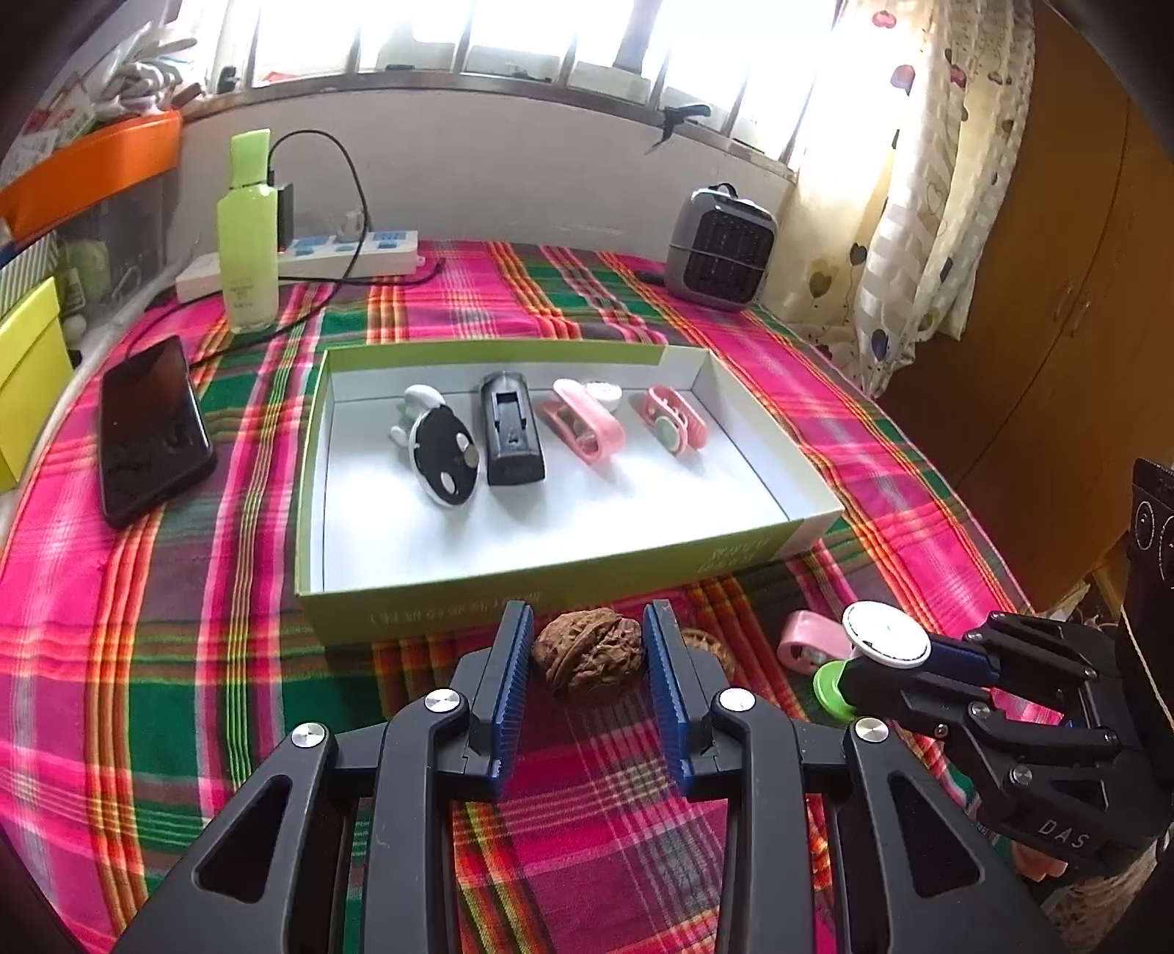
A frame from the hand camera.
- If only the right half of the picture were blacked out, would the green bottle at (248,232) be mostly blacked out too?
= no
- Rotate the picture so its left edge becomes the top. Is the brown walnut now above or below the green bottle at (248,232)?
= below
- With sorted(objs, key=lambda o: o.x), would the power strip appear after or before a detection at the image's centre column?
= before
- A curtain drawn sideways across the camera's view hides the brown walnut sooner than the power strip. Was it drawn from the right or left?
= right
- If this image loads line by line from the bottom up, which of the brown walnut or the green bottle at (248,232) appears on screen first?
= the brown walnut
